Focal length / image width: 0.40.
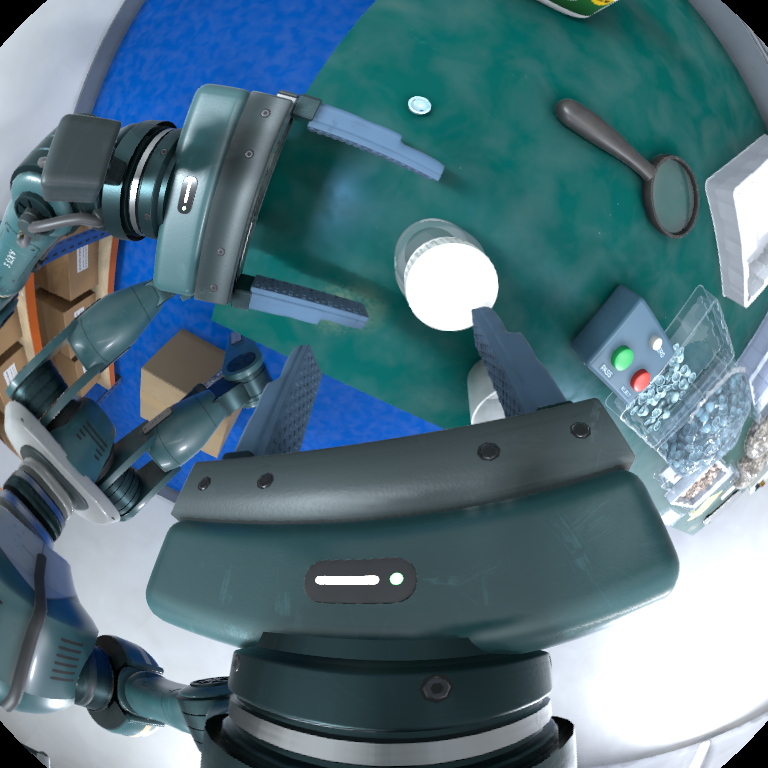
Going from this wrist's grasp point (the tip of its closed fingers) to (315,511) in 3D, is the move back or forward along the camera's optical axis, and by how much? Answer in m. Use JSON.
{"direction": "back", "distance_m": 0.094}

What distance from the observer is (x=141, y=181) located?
87 millimetres

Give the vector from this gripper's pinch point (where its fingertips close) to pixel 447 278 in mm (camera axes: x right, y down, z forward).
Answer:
(29, -35, 1)

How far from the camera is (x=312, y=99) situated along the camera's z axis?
0.315 feet

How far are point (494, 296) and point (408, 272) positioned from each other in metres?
0.049

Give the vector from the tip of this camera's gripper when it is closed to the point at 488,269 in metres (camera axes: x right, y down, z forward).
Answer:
(0.051, -0.040, -0.004)

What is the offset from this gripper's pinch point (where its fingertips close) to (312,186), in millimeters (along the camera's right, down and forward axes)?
(-57, -127, 42)

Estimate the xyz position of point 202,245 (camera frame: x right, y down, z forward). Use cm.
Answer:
(-9.0, -6.8, 12.3)

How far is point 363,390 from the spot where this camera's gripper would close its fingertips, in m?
0.158

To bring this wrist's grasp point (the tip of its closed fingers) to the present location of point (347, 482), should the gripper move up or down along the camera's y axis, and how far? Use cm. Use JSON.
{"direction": "down", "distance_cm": 4.1}

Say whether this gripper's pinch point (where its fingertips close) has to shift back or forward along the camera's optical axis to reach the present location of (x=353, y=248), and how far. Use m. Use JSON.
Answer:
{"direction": "forward", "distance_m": 0.072}

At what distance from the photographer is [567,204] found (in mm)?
190

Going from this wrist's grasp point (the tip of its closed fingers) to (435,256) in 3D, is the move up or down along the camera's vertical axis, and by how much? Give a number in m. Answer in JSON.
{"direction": "up", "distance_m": 0.044}

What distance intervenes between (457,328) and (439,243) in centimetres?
4.9

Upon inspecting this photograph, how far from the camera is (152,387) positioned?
2.904ft

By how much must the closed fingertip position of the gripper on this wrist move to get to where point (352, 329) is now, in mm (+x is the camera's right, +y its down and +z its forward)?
(-32, -27, 114)

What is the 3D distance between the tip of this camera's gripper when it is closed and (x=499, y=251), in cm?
14.1

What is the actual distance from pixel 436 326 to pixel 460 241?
0.161 feet

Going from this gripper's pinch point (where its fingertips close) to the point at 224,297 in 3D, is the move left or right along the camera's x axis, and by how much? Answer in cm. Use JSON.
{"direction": "left", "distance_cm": 8.9}

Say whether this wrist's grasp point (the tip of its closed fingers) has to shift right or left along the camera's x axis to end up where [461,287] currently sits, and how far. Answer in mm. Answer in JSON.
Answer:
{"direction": "right", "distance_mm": 37}
